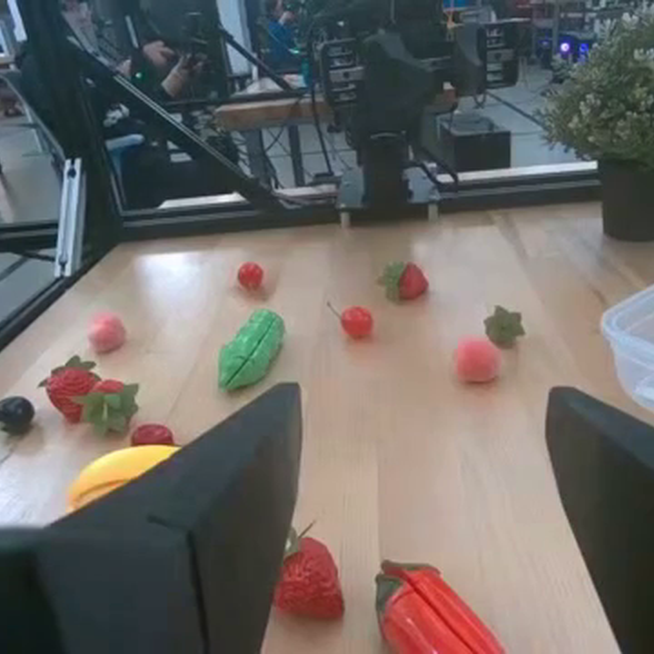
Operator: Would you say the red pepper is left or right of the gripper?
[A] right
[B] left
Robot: [A]
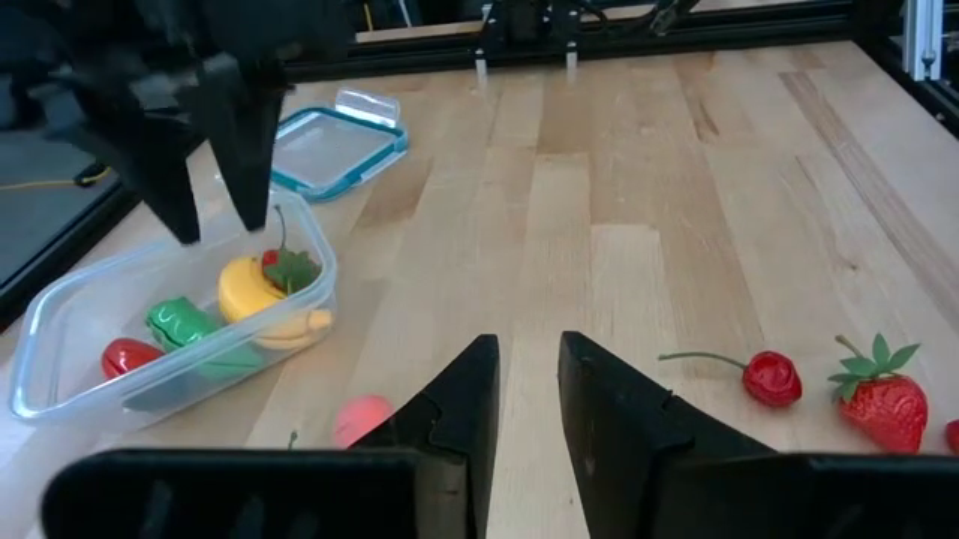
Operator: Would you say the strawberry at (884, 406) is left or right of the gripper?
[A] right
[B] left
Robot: [A]
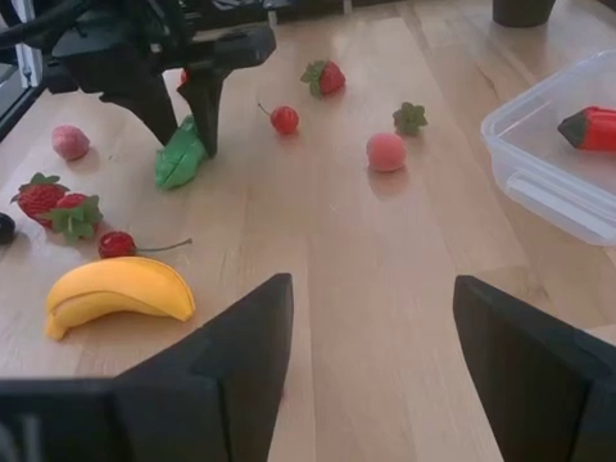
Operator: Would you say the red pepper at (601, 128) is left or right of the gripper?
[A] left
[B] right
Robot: [B]
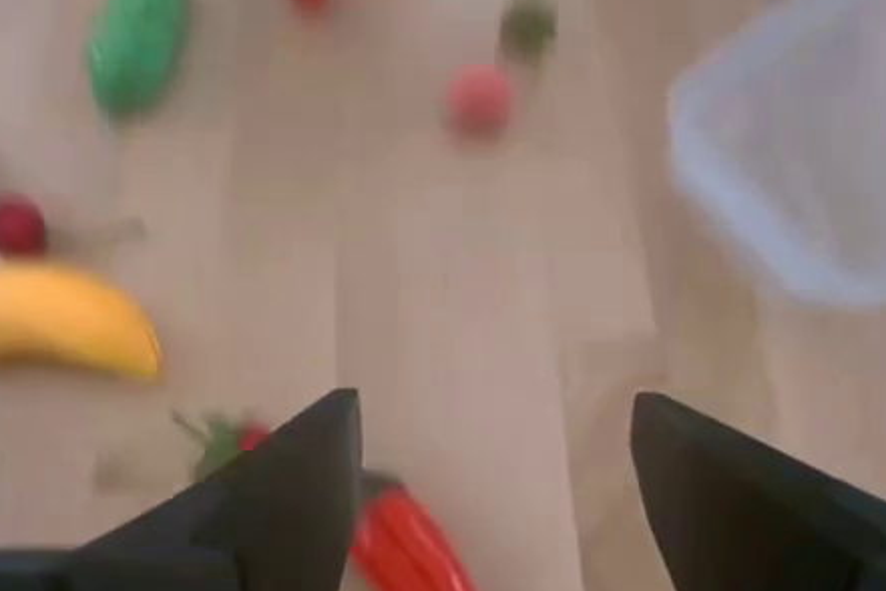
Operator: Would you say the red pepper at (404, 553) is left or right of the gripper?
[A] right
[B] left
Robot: [B]
